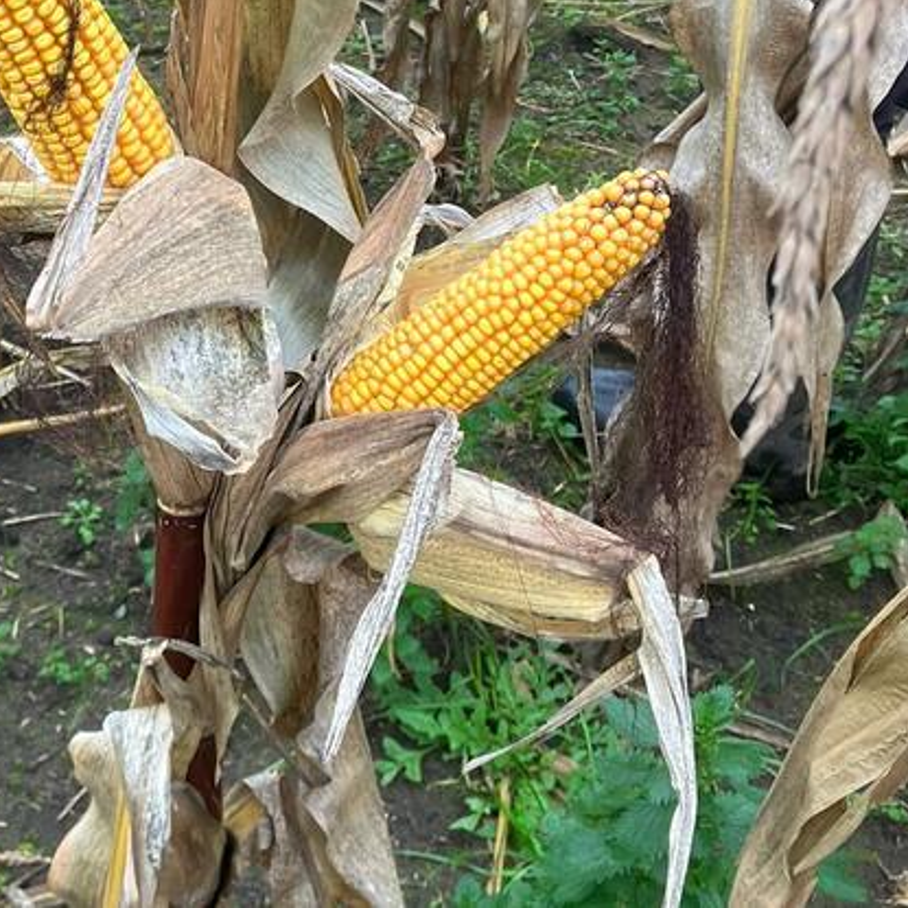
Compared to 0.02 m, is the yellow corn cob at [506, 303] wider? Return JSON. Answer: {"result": true}
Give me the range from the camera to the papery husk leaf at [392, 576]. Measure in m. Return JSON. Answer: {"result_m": 0.840}
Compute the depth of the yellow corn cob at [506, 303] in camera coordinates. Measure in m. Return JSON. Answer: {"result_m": 0.879}
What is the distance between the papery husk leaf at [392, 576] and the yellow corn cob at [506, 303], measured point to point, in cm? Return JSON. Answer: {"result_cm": 12.9}
